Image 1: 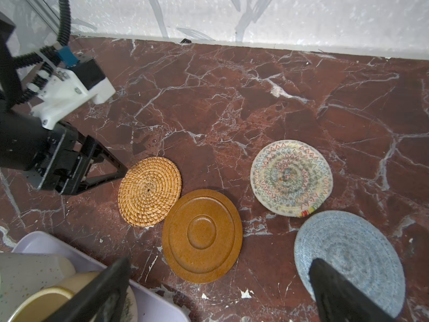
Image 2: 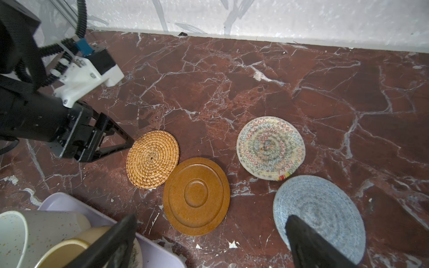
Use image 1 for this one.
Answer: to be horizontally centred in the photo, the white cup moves right.
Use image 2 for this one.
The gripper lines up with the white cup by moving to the left.
